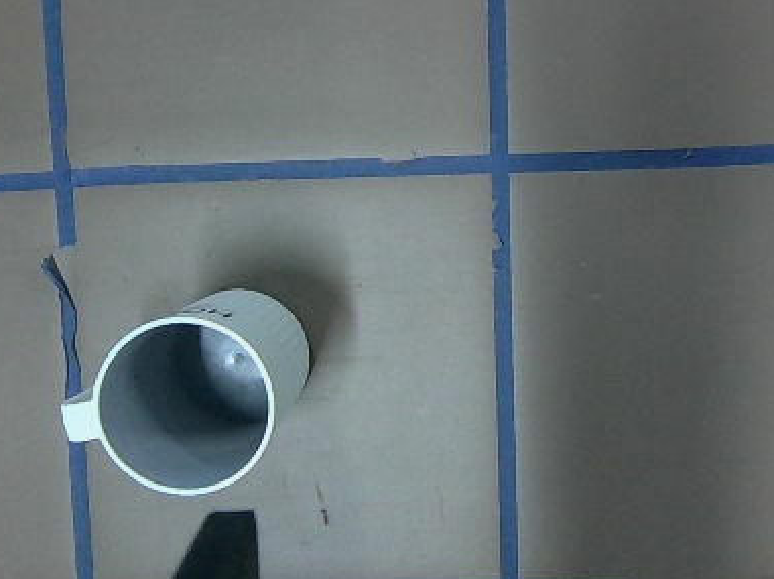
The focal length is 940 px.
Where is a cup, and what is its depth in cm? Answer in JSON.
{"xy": [189, 395], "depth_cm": 51.2}
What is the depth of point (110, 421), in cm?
43.0
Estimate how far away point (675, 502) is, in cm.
52.0
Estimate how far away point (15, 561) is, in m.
0.536
